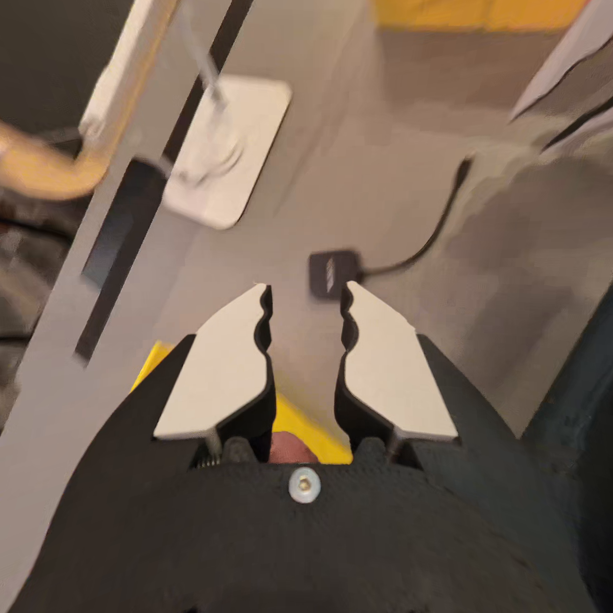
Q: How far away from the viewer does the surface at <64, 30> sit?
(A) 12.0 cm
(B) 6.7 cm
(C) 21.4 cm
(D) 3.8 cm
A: (C)
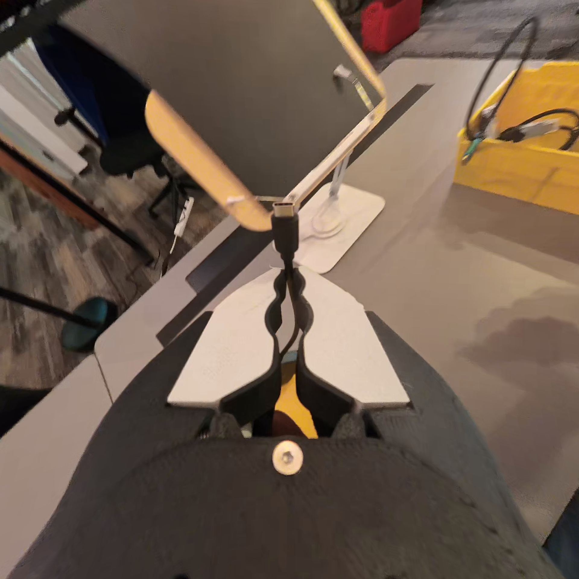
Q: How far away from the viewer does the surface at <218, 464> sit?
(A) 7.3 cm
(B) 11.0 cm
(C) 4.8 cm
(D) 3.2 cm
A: (C)
